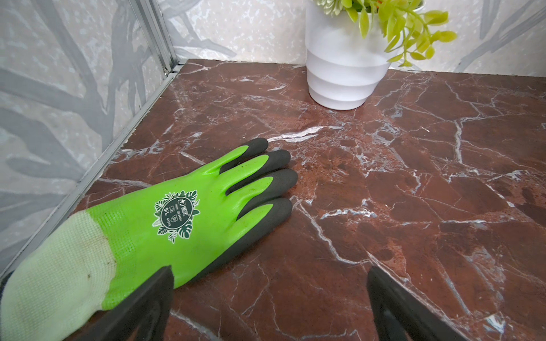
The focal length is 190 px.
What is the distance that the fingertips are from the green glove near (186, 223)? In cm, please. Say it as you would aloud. Ten centimetres.
